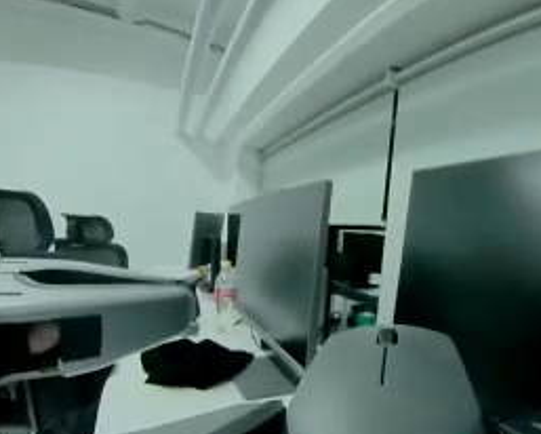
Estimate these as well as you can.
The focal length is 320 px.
Please verify whether the lens is less than 1 m from the spot at pixel (289, 156). True or false? False.
Does the spot at pixel (413, 306) appear closer to the camera than the spot at pixel (217, 131) in this picture? True or false? True.
whats closer to the camera the spot at pixel (209, 224) or the spot at pixel (175, 55) The spot at pixel (209, 224).
Say the depth of the spot at pixel (495, 306). Around 0.21 m.
Give the 3D distance separating the spot at pixel (289, 156) and the spot at pixel (495, 306). Around 2.02 m.
Tell me the distance from the camera to the spot at pixel (476, 264). Around 0.23 m.
